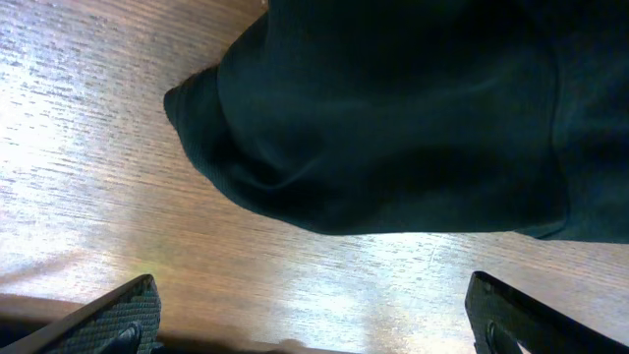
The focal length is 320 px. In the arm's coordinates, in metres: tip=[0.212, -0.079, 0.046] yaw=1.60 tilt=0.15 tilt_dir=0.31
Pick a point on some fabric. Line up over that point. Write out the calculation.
Fabric: pixel (398, 116)
Going straight down, the gripper lands at: (308, 185)
Error right in the image ~ 0.035 m
Error up in the image ~ 0.032 m
Image right, in the arm's axes = (cos(yaw), sin(yaw)) = (cos(1.60), sin(1.60)) = (-0.029, 1.000)
Image up, in the arm's axes = (-sin(yaw), cos(yaw)) = (-1.000, -0.029)
Move = error right * image right + error up * image up = 0.035 * (-0.029, 1.000) + 0.032 * (-1.000, -0.029) = (-0.033, 0.034) m
New position = tip + move = (0.212, -0.079) + (-0.033, 0.034) = (0.179, -0.045) m
Length of the move = sqrt((-0.033)**2 + 0.034**2) = 0.047 m
Lined up to begin with (within 0.02 m)? 0.047 >= 0.02, so no
